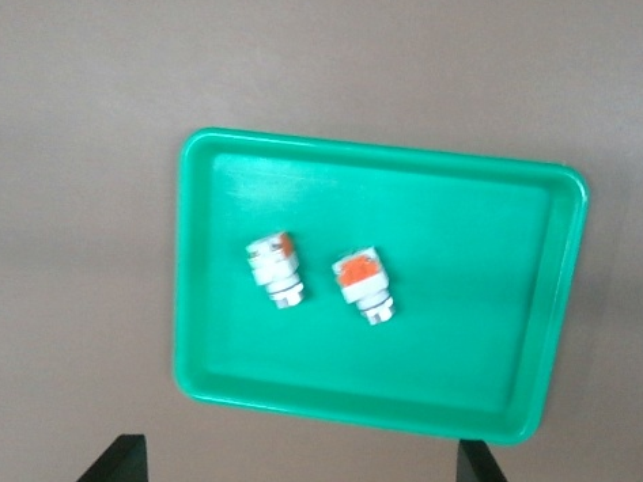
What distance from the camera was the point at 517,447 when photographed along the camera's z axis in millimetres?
490

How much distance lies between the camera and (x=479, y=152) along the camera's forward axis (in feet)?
1.458

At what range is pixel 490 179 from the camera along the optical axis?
443 millimetres

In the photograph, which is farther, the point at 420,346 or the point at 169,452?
the point at 169,452

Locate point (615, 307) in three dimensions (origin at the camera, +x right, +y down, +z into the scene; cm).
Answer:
(26.0, 5.9, 45.5)

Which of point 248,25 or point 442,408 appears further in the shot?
point 442,408

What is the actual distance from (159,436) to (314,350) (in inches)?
7.48

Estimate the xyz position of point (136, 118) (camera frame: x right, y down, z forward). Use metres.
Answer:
(-0.162, -0.107, 0.472)

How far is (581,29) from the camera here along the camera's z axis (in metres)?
0.418

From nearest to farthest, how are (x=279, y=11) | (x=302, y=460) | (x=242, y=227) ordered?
(x=279, y=11)
(x=242, y=227)
(x=302, y=460)

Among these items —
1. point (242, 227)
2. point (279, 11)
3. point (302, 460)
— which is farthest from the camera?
point (302, 460)

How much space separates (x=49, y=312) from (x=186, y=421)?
0.172 meters

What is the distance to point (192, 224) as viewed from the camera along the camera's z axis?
1.541 feet

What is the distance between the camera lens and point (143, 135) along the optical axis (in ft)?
1.556

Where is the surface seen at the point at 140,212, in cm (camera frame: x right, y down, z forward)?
(-16.5, -2.5, 48.9)

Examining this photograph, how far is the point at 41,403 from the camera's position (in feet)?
1.773

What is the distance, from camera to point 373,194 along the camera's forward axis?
1.511 ft

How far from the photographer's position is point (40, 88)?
477 mm

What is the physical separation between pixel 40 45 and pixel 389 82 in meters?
0.303

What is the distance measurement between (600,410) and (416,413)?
0.563ft

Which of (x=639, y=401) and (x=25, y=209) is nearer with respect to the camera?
(x=639, y=401)

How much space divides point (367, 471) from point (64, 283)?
0.350 meters

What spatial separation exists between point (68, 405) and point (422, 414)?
35.9 centimetres
